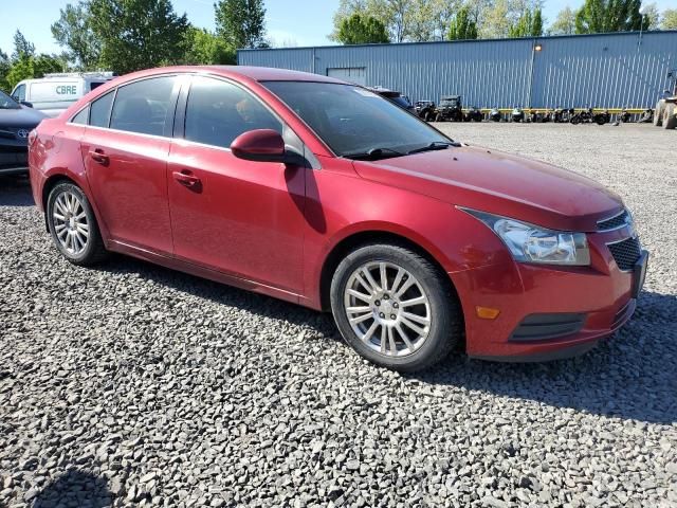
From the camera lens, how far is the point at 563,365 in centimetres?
311

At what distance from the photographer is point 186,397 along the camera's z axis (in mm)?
2756

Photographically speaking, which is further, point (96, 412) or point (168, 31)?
point (168, 31)

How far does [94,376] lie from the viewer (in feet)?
9.65

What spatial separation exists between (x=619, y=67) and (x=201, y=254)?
34820mm

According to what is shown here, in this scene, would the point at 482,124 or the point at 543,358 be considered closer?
the point at 543,358

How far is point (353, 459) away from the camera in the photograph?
2.31 m

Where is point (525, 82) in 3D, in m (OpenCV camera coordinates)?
(11.63, -10.71, 33.44)

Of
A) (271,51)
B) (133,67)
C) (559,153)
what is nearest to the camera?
(559,153)

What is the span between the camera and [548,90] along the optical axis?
33.1 metres

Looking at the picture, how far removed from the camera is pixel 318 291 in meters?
3.21

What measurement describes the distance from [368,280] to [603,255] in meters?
1.22

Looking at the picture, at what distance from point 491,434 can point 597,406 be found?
0.64 metres

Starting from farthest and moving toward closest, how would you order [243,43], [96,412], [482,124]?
[243,43]
[482,124]
[96,412]

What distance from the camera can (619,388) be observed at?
2.88 m

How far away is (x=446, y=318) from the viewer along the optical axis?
278cm

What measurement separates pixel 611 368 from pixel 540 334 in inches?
27.5

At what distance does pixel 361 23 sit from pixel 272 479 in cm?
6644

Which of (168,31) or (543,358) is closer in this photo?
(543,358)

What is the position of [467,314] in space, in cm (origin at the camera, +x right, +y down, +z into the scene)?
(66, 31, 274)

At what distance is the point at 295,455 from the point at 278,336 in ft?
3.85

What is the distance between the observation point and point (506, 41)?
109 ft

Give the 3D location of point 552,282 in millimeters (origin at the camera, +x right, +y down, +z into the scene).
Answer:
(1042, 136, 2611)
